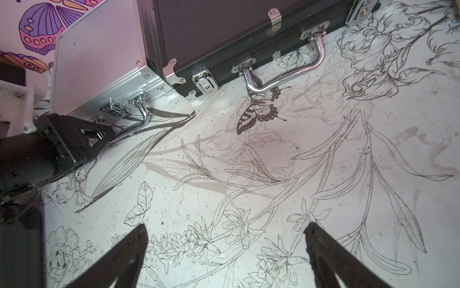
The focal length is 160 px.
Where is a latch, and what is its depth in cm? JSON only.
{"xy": [203, 79], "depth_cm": 22.1}
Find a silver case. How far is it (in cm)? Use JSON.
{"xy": [104, 47], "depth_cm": 28.1}
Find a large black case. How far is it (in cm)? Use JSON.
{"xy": [208, 34], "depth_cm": 21.1}
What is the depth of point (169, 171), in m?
0.249
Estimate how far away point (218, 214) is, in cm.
21.0
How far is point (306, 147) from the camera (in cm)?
19.6
